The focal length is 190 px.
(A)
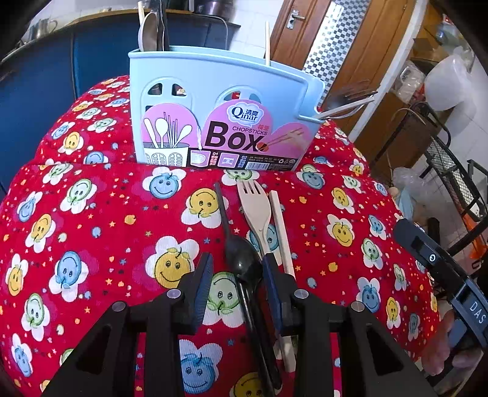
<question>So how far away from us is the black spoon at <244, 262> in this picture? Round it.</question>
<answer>12 cm.</answer>
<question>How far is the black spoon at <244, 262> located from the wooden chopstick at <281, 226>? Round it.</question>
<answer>5 cm.</answer>
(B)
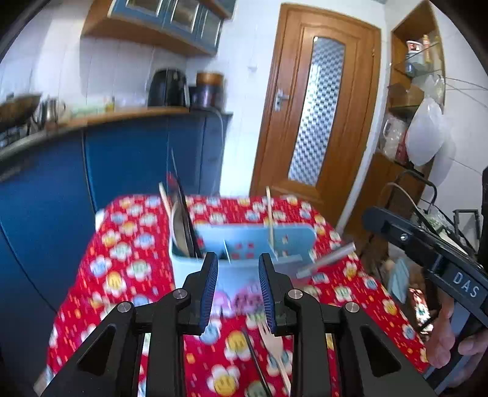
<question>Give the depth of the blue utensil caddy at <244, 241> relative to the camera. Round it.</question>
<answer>25 cm.</answer>
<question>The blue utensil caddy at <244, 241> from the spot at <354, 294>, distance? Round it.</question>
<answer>23 cm.</answer>
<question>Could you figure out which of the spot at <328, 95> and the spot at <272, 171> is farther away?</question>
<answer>The spot at <272, 171>.</answer>
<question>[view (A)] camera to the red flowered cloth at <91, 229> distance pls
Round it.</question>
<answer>11 cm.</answer>
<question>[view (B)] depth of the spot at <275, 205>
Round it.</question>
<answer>53 cm.</answer>
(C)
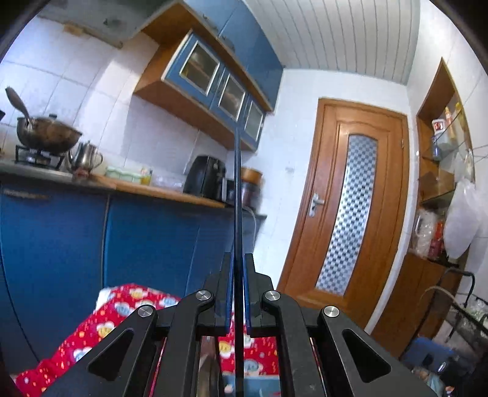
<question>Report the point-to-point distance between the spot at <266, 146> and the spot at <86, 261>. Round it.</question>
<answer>157 cm.</answer>
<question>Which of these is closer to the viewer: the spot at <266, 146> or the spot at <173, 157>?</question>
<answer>The spot at <173, 157>.</answer>
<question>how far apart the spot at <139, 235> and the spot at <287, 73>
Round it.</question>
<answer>201 cm.</answer>
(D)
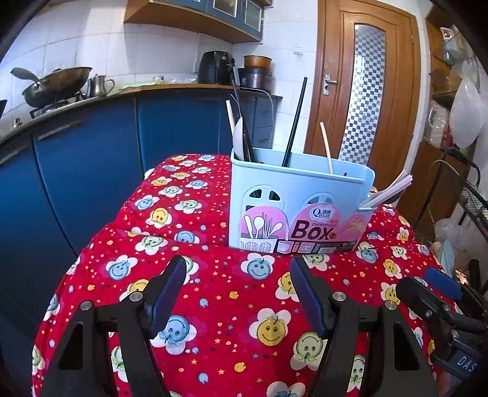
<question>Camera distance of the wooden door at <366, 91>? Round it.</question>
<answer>97 cm.</answer>
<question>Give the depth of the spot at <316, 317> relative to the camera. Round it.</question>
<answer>7 cm.</answer>
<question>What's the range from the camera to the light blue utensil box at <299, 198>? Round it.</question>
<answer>18 cm.</answer>
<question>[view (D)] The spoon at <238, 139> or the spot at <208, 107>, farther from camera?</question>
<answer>The spot at <208, 107>.</answer>
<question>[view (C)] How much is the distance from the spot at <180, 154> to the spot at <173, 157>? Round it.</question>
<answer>7 cm.</answer>
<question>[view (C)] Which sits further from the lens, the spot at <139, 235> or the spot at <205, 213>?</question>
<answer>The spot at <205, 213>.</answer>
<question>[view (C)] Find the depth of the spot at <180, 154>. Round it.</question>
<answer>129 cm.</answer>
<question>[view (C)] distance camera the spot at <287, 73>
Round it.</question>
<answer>157 cm.</answer>
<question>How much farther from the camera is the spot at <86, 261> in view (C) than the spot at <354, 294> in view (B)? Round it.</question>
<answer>15 cm.</answer>
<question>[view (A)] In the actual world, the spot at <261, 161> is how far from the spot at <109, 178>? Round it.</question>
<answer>15 cm.</answer>
